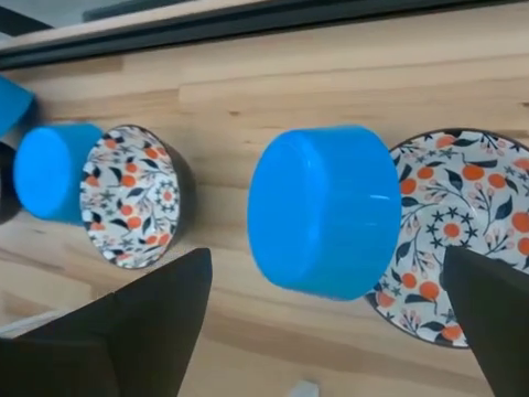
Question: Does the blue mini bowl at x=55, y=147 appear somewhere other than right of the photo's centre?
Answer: yes

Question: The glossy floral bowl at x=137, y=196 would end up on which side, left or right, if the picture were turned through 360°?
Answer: left

